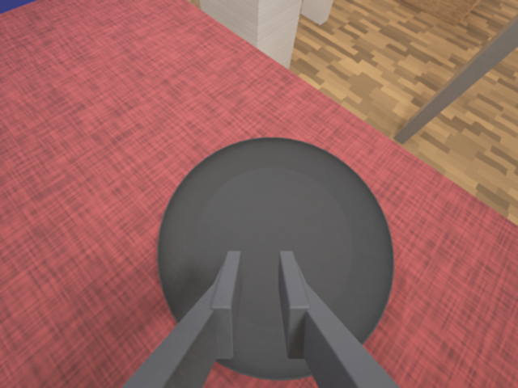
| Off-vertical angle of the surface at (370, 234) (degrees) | 62 |
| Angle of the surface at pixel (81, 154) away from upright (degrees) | 90 |
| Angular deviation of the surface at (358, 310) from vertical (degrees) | 61 |
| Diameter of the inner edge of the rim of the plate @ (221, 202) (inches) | 8 |
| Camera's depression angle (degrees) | 68 |
